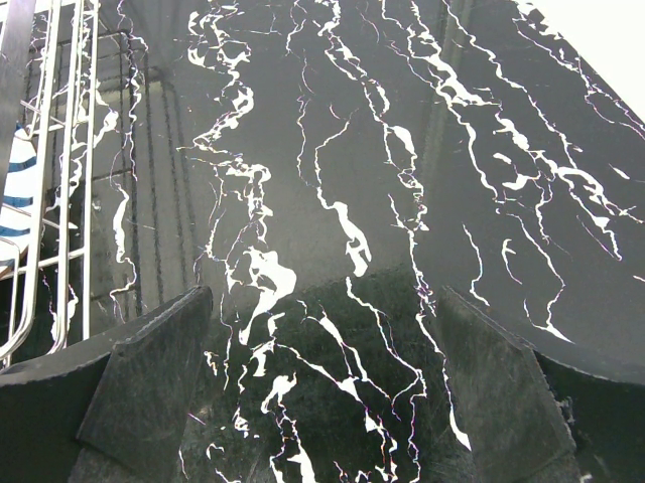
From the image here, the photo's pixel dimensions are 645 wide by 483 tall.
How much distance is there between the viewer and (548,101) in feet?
0.889

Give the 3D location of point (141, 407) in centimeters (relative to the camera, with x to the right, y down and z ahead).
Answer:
(-4.5, 3.9, 9.4)

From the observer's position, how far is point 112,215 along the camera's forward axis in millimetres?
262

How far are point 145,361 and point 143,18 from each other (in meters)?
0.383

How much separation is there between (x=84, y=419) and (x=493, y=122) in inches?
10.88

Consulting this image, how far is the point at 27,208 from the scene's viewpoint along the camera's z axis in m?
0.245

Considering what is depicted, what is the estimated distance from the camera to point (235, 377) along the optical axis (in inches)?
8.07

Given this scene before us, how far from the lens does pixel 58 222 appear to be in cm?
26.4

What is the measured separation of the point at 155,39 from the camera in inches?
13.70

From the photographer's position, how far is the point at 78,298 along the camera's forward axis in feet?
0.773

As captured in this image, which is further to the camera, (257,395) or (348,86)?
(348,86)

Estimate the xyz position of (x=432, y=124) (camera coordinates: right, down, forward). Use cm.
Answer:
(7.3, -8.4, 27.1)

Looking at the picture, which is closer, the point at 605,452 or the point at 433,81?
the point at 605,452

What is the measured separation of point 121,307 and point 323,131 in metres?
0.173

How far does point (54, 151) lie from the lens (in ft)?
0.968

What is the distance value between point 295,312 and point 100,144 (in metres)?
0.205

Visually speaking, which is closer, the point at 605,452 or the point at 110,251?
the point at 605,452

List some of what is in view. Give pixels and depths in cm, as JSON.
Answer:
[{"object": "white blue-striped plate", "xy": [14, 201], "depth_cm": 24.2}]
